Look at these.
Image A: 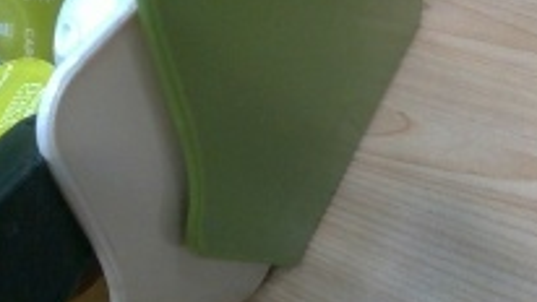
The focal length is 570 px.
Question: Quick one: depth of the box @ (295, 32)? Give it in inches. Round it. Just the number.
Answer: 5

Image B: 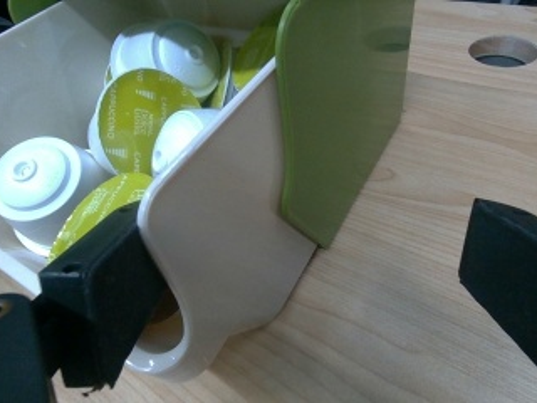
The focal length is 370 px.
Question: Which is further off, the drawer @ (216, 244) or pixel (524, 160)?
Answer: pixel (524, 160)

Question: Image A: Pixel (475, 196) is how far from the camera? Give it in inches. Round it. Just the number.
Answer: 7

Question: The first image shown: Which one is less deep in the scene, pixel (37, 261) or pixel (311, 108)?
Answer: pixel (37, 261)

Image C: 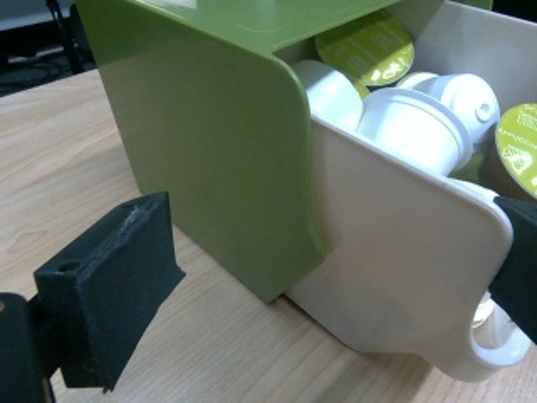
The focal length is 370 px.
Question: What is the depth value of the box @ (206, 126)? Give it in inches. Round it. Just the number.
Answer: 5

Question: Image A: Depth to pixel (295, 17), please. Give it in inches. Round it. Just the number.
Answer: 5

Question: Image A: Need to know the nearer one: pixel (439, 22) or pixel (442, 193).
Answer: pixel (442, 193)

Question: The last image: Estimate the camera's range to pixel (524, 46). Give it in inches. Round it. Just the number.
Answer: 6

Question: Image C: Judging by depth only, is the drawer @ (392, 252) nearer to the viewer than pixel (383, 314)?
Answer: yes

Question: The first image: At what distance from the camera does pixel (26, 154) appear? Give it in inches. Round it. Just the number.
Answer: 3

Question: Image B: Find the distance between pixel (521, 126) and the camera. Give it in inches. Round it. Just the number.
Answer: 9

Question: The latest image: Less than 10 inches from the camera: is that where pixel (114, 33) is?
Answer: yes

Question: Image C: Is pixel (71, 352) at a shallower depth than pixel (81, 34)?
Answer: yes

